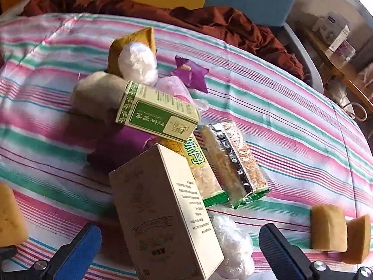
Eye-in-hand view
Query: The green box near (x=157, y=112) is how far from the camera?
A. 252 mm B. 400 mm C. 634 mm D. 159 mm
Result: D
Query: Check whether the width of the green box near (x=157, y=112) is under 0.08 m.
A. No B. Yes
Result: B
